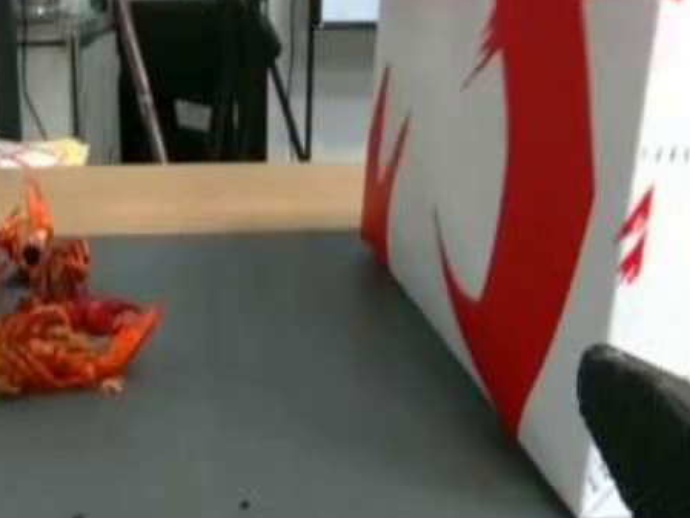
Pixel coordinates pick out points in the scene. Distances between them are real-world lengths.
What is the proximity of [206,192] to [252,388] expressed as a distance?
0.34 meters

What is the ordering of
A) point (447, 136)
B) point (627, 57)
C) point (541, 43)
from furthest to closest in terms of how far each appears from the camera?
1. point (447, 136)
2. point (541, 43)
3. point (627, 57)

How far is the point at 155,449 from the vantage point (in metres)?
0.29

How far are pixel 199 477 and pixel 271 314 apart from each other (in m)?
0.15

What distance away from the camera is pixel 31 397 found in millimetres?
317

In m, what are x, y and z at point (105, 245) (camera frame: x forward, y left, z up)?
(0.520, 0.176, 0.008)

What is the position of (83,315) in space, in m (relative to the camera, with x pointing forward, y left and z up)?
(0.348, 0.129, -0.021)

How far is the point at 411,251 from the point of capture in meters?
0.42

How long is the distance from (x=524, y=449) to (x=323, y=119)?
2.57 metres

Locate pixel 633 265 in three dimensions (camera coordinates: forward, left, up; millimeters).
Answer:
(253, -89, -2)

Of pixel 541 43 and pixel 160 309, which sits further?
pixel 160 309

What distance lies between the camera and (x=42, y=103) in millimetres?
1724

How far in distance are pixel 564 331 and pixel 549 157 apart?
0.05 meters

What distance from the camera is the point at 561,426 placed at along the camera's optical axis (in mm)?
282

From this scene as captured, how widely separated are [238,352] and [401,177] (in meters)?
0.12

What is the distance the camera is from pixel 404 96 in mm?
425

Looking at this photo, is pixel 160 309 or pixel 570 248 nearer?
pixel 570 248

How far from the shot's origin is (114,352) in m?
0.34

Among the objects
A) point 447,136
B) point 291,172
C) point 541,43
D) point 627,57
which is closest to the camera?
point 627,57

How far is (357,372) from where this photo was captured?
367 millimetres

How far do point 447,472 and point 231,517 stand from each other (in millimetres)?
90

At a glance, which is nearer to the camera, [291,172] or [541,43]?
[541,43]

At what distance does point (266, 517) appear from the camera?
0.26 meters
